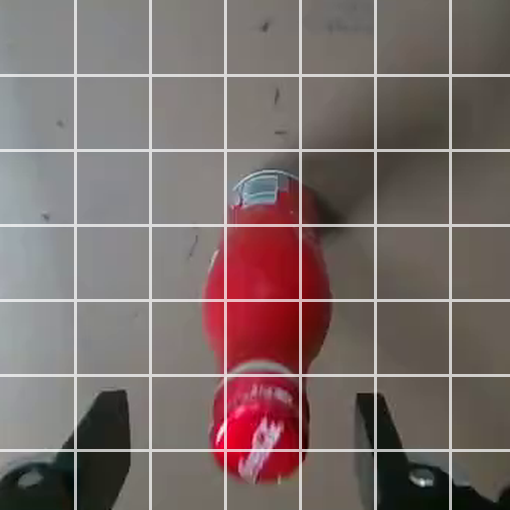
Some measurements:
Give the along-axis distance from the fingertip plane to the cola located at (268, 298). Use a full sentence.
Projected onto the approach axis, the distance from the fingertips to the cola located at (268, 298) comes to 4.1 cm.
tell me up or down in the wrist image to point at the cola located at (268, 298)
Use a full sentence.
To line up on the cola located at (268, 298), the camera view shows the gripper should go up.
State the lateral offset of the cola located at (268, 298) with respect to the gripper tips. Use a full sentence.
The horizontal offset in the image from the tool tip to the cola located at (268, 298) is 0.5 cm to the right.
